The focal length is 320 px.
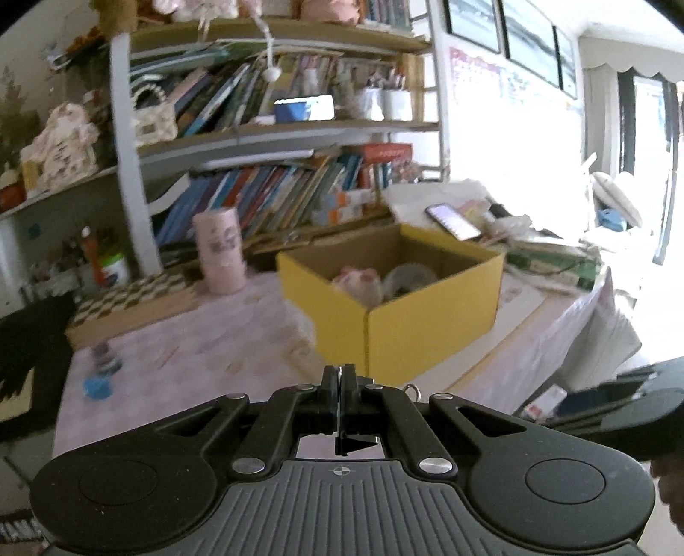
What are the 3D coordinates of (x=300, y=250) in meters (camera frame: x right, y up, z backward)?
(-0.063, 0.065, -0.460)

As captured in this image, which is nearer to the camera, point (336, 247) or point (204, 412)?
point (204, 412)

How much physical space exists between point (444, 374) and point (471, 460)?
326mm

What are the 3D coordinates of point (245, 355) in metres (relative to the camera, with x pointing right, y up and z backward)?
(-0.139, -0.086, -0.430)

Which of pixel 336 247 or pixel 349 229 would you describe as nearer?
pixel 336 247

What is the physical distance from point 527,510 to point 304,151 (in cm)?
88.9

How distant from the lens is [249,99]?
685mm

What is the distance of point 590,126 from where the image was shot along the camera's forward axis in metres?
2.357

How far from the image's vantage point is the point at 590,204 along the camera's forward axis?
186.8 centimetres

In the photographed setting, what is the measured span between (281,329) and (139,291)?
0.325m

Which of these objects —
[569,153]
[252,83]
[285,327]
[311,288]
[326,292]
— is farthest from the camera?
[569,153]

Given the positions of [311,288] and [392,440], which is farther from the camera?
[311,288]

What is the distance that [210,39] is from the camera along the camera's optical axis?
52.9 cm

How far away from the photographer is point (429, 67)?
2.981 ft

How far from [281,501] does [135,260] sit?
0.836 metres

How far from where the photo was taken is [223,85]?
0.599m

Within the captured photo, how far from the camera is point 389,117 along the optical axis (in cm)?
82.6

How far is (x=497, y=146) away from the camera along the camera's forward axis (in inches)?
62.23

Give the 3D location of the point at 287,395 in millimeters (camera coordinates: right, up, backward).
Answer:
(-17, -31, -94)

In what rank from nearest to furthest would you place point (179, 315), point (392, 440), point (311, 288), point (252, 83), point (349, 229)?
point (392, 440)
point (311, 288)
point (179, 315)
point (252, 83)
point (349, 229)

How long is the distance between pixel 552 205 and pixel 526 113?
26.92 inches

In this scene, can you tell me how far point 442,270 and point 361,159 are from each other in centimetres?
59.1

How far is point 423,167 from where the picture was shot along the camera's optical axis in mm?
1049
